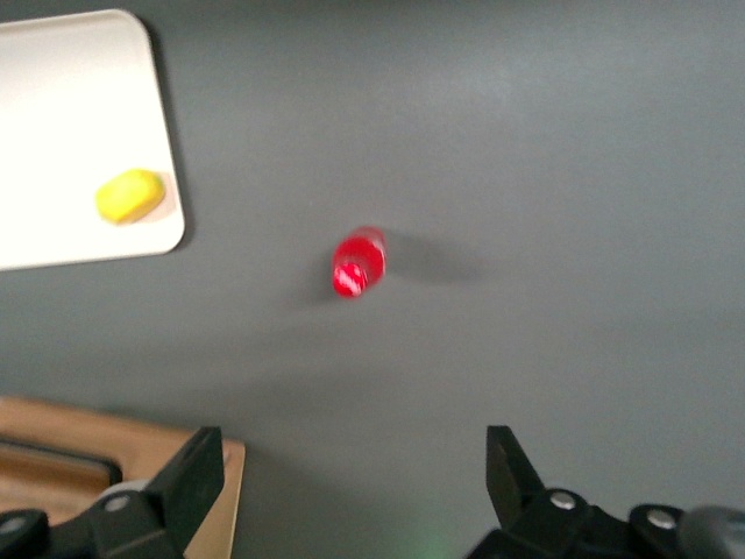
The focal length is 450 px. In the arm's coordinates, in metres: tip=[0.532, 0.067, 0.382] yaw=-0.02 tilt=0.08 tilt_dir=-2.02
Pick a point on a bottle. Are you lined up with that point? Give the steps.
Bottle: at (357, 263)
Going straight down, the gripper lands at: (378, 279)
Offset right in the picture ~ -0.014 m
Offset up in the picture ~ 0.021 m
Picture right, in the arm's axes = (cos(yaw), sin(yaw)) = (cos(-0.02), sin(-0.02)) = (1.000, -0.020)
Picture up, in the arm's axes = (-sin(yaw), cos(yaw)) = (0.020, 1.000)
Move = offset right * picture right + offset up * picture up = -0.014 * (1.000, -0.020) + 0.021 * (0.020, 1.000) = (-0.014, 0.021) m
Target = tip + move = (0.532, 0.067) + (-0.014, 0.021) = (0.518, 0.088) m
Distance to move = sqrt((-0.014)**2 + 0.021**2) = 0.025 m
Lined up (within 0.02 m)? 0.025 >= 0.02, so no
